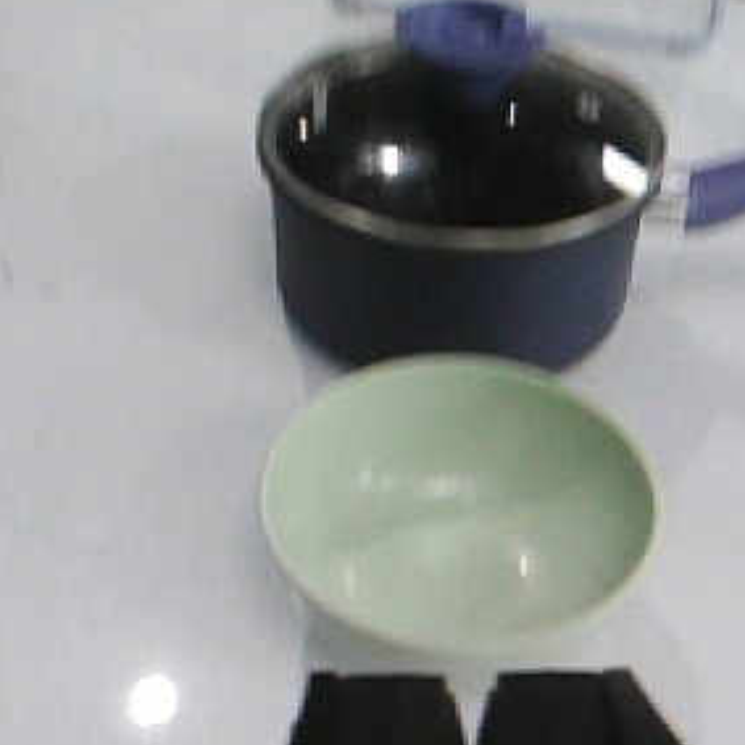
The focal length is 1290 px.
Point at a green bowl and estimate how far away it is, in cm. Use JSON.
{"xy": [459, 509], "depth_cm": 50.5}
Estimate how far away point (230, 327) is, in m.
0.58
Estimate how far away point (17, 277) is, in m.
0.59
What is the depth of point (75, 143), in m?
0.68
